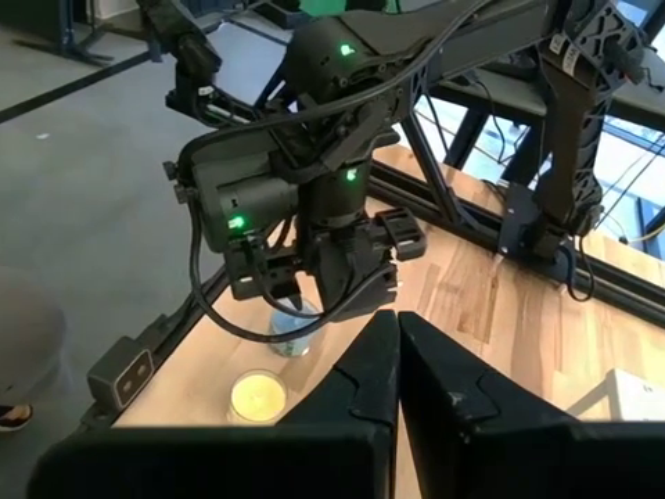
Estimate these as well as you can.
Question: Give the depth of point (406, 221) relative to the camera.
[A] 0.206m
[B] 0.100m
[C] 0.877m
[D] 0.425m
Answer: D

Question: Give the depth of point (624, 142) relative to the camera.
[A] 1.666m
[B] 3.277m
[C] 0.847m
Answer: B

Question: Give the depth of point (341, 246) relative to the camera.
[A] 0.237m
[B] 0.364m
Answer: B

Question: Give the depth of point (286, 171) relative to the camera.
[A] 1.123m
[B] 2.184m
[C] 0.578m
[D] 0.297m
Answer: D

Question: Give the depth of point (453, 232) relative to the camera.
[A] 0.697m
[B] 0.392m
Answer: A

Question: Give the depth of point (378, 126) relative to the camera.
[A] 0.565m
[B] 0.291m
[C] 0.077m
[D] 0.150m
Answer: B

